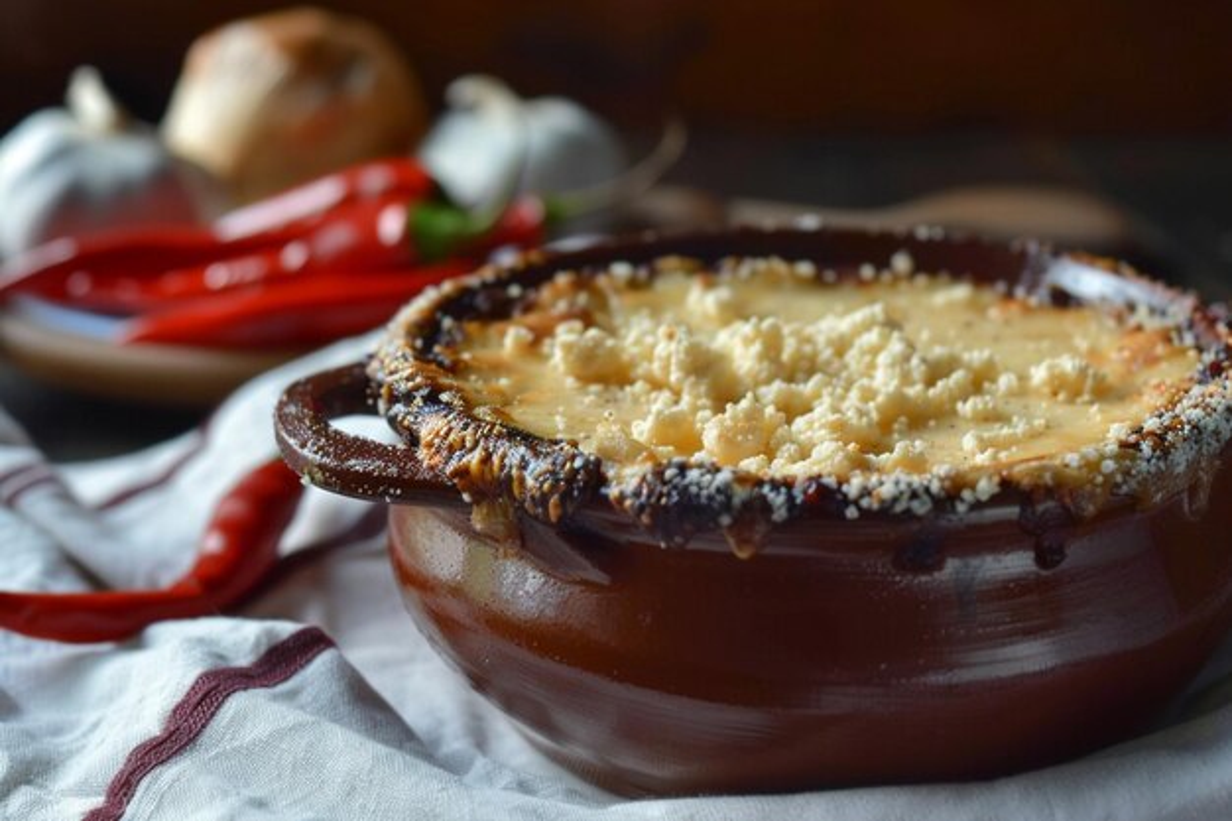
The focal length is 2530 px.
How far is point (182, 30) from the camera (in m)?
0.832
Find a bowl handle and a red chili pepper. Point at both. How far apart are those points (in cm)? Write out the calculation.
Bowl handle: pixel (349, 449), depth ~ 41.1 cm
Red chili pepper: pixel (270, 262), depth ~ 65.9 cm
Difference across the image ~ 6.5 cm
Depth difference = 65.9 - 41.1 = 24.8 cm
Distance = sqrt(difference across the image**2 + depth difference**2) = sqrt(6.5**2 + 24.8**2) = 25.6 cm
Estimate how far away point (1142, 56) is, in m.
0.842
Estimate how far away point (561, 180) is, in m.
0.702
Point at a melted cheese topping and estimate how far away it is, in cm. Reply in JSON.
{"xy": [815, 373], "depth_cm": 43.6}
